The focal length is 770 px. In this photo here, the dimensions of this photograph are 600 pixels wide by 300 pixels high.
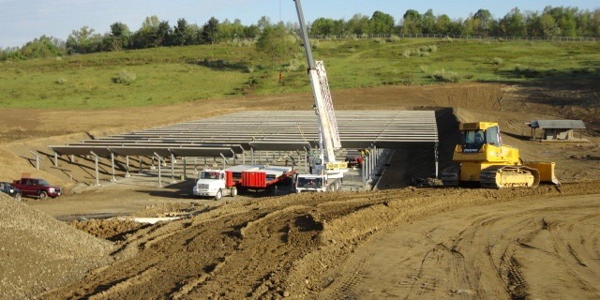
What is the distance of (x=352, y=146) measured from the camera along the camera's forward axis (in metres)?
42.4

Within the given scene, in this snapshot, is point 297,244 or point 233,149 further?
point 233,149

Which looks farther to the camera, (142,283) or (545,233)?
(545,233)

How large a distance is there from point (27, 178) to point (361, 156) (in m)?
18.7

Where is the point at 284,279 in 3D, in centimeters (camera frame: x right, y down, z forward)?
(-32, 266, 1584)

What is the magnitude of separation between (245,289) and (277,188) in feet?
79.5

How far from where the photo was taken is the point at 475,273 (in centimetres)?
1728

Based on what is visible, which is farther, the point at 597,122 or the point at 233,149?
the point at 597,122

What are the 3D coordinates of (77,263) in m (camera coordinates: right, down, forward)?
(-5.09, 2.60, 17.64)

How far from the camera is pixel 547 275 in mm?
17266

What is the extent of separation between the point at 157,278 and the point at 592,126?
57.4 meters

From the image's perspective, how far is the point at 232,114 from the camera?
69625 millimetres

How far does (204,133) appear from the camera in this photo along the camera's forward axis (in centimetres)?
5153

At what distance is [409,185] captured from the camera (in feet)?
131

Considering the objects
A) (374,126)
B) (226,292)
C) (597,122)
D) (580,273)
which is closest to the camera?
(226,292)

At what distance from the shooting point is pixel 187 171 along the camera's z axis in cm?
5069

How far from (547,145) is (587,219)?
31.2 metres

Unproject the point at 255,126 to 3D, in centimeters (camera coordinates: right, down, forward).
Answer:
(-321, -172, 5559)

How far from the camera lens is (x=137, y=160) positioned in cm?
5384

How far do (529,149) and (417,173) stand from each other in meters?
12.7

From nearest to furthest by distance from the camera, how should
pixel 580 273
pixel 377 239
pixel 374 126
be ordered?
pixel 580 273 < pixel 377 239 < pixel 374 126

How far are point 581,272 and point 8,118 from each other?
64.4 m

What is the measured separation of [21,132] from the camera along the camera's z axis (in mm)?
62562
